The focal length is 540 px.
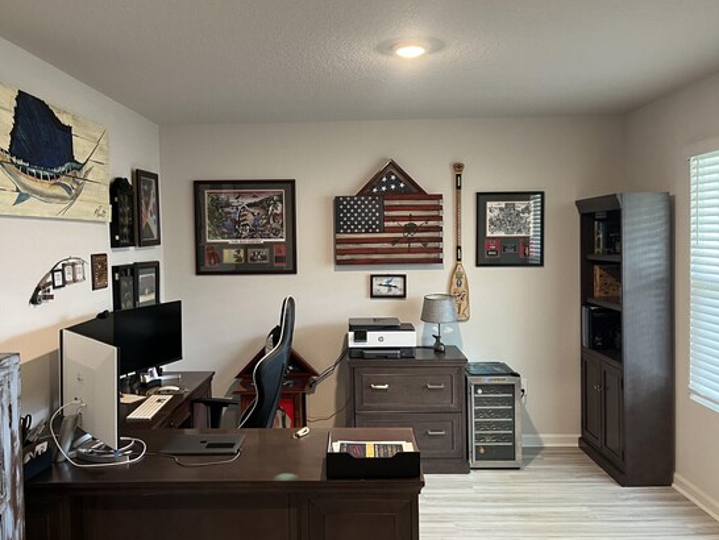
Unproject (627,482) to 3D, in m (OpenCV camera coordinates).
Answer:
(1.76, 1.40, 3.67)

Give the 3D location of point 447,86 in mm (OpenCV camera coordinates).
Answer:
(526, -1110, 3265)

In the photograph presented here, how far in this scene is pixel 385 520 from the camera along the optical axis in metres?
2.02

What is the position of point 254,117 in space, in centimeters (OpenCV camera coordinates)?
(-80, -115, 404)

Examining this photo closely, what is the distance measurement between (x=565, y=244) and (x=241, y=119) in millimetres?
2701

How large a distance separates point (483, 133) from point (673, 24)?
193 cm

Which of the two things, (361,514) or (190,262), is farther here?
(190,262)

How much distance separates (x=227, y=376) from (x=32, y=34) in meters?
2.81

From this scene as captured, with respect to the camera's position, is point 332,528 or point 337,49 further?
point 337,49

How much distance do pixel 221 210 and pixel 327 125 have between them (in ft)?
3.51

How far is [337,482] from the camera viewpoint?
1.98 meters

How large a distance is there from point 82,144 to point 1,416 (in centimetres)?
178

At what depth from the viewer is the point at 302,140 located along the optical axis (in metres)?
4.25

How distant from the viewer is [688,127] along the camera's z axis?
11.3 feet

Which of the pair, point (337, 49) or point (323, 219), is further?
point (323, 219)

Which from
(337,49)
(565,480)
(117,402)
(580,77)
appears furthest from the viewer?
(565,480)

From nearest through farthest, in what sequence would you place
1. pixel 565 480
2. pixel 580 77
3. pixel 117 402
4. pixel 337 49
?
pixel 117 402 → pixel 337 49 → pixel 580 77 → pixel 565 480

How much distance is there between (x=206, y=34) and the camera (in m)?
2.32

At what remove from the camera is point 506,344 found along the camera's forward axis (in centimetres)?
435

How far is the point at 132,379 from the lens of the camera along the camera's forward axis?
3331mm

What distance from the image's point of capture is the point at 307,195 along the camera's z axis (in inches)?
168

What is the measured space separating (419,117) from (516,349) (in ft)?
6.49

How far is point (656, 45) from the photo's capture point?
2649 mm
